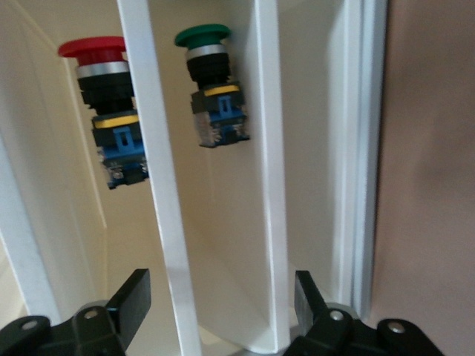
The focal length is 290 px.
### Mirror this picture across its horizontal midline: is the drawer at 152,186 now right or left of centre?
Left

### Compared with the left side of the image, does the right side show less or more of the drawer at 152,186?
Less

